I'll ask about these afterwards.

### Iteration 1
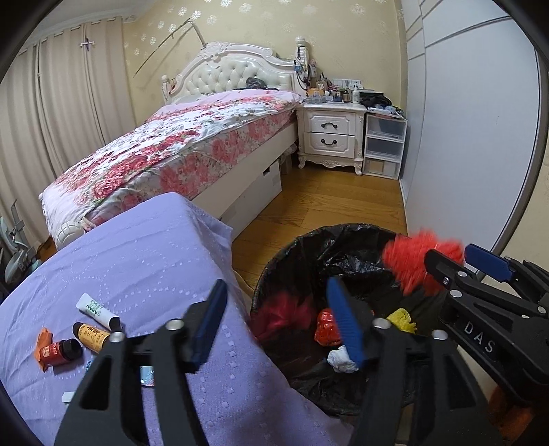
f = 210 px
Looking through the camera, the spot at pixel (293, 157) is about 1.750 m away.
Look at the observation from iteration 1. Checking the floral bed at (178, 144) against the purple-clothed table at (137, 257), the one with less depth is the purple-clothed table.
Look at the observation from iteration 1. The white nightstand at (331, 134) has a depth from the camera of 1.459 m.

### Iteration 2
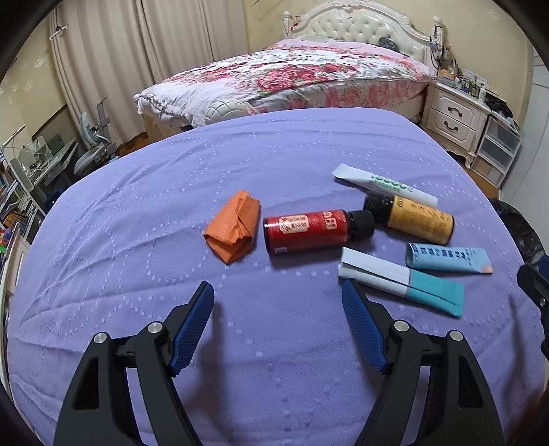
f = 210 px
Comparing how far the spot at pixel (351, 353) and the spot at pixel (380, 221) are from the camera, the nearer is the spot at pixel (351, 353).
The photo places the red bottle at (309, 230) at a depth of 0.124 m.
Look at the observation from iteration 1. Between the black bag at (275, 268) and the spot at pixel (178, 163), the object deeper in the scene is the spot at pixel (178, 163).
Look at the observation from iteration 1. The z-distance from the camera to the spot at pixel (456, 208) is 0.469 m.
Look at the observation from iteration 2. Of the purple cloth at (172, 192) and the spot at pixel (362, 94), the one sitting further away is the spot at pixel (362, 94).
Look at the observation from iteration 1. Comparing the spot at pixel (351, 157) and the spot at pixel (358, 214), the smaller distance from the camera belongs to the spot at pixel (358, 214).
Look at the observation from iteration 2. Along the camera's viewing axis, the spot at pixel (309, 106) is 0.510 m out.
